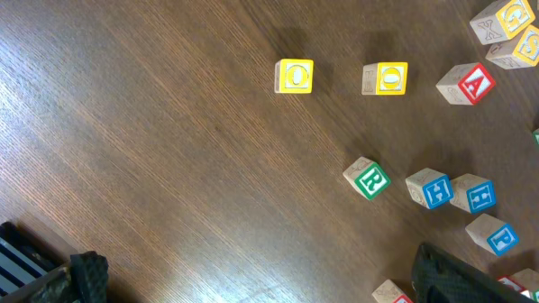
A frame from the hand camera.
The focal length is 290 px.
By how much, and which way, is the cube located at column 386, row 73 off to the side of the gripper (cm)? Reply in plain English.

The lateral move that lines the hand up with the cube located at column 386, row 73 is 12.9cm to the right.

By how much, and which way, is the block located at column 491, row 234 off to the side of the gripper (cm)? Reply in plain English.

The lateral move that lines the hand up with the block located at column 491, row 234 is 27.4cm to the right.

how far forward must the claw go to be level with the block located at column 491, row 234
[cm] Reply in plain English.

The fingertips would draw level with the block located at column 491, row 234 after a forward move of 19.0cm.

To point my fingers straight at the cube located at column 386, row 73, up or down in my image? Reply in plain English.

Seen from the hand camera, aiming at the cube located at column 386, row 73 calls for a shift up.

How far does the hand have to reach forward to get level with the cube located at column 386, row 73 (cm)? Reply in plain English.

For the fingertips to be even with the cube located at column 386, row 73, the arm must advance 21.6cm.

